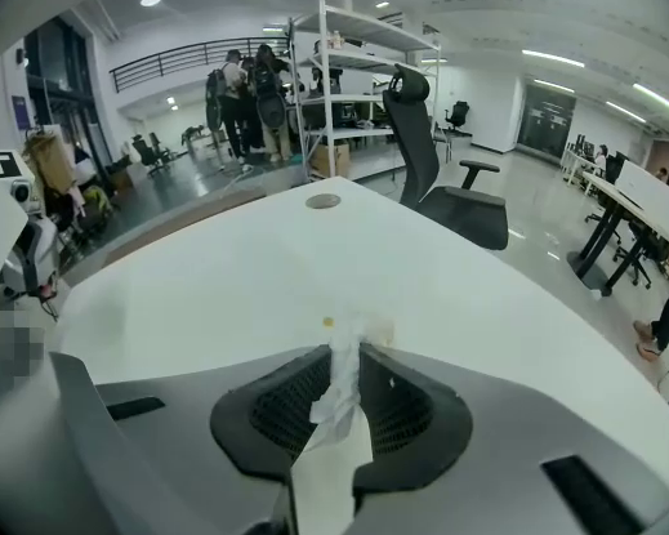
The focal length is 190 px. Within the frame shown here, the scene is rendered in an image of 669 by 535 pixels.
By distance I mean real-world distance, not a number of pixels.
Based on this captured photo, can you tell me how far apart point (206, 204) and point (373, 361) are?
2.250 metres

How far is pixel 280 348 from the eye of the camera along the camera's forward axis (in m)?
0.141

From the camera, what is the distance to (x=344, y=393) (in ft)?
0.338

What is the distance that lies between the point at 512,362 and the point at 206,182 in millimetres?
2854

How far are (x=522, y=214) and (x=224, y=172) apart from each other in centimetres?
379.2

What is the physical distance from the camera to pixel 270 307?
169mm

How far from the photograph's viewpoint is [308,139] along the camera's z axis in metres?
2.020

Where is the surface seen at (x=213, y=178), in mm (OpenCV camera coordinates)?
(-1569, -1111, 2138)

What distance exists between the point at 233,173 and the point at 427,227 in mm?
2647

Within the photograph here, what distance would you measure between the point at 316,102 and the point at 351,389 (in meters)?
2.404

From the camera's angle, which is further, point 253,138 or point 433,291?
point 253,138

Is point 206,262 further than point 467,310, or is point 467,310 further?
point 206,262

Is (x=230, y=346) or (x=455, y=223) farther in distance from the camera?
(x=455, y=223)

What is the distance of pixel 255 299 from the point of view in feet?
0.578

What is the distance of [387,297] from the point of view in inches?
6.60

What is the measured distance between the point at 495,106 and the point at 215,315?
6766mm

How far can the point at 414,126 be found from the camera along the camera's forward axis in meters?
0.751

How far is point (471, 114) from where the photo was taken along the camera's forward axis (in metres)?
3.765

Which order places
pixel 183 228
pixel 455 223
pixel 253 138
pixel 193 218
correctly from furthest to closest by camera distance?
pixel 253 138, pixel 193 218, pixel 455 223, pixel 183 228

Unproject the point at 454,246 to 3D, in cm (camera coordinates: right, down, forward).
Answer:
(14.1, -2.3, 20.6)

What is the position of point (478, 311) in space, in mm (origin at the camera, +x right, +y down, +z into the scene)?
(125, 40, 145)

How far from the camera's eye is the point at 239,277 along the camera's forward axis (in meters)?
0.198

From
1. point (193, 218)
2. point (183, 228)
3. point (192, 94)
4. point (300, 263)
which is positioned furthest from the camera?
point (192, 94)
